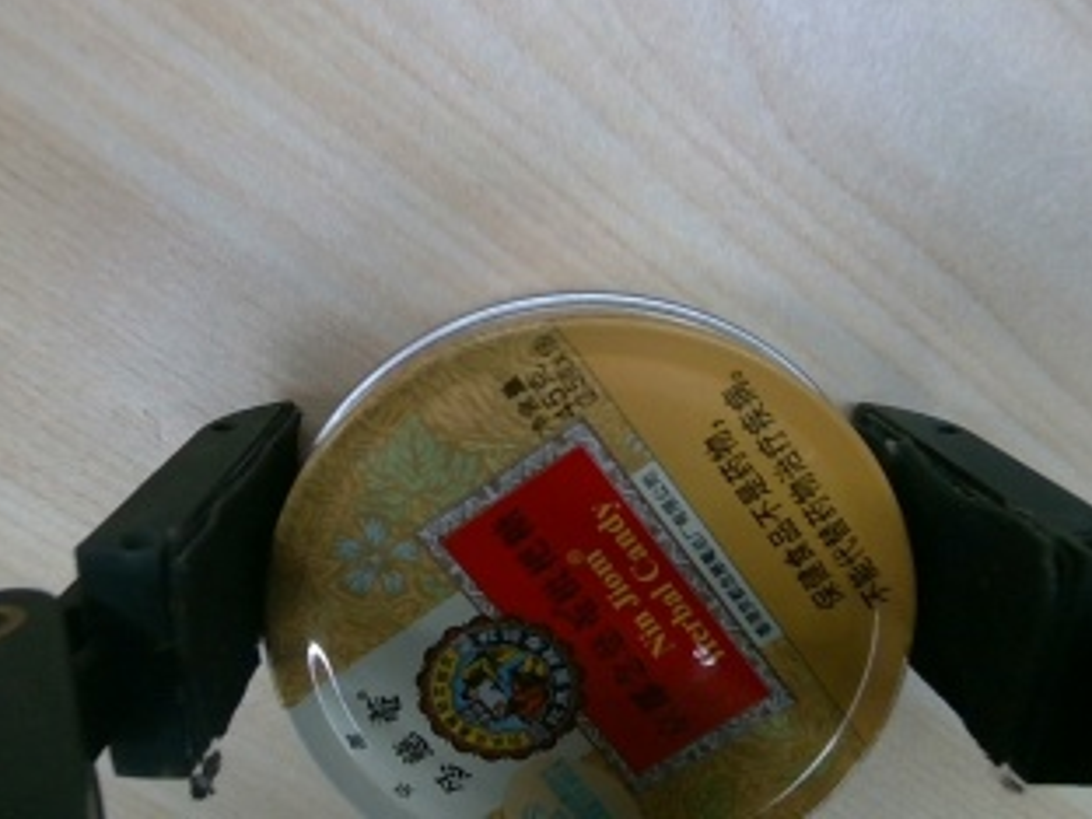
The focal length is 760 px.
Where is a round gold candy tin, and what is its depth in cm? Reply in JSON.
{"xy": [593, 607], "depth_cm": 8.0}
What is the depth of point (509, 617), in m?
0.080
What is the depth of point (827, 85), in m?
0.090
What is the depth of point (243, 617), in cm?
7.3
